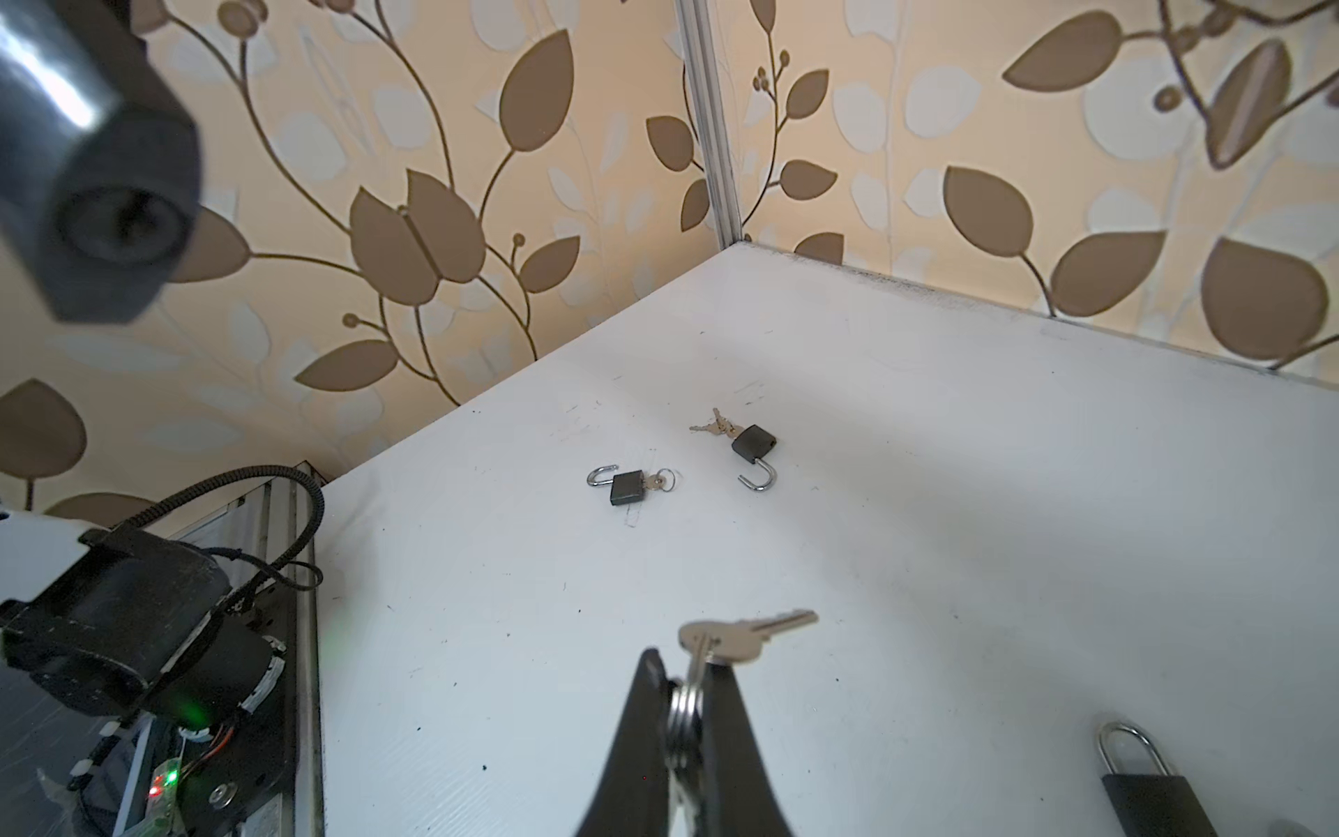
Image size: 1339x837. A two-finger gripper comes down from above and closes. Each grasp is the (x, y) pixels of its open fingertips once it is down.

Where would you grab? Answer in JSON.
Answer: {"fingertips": [[719, 442], [792, 452]]}

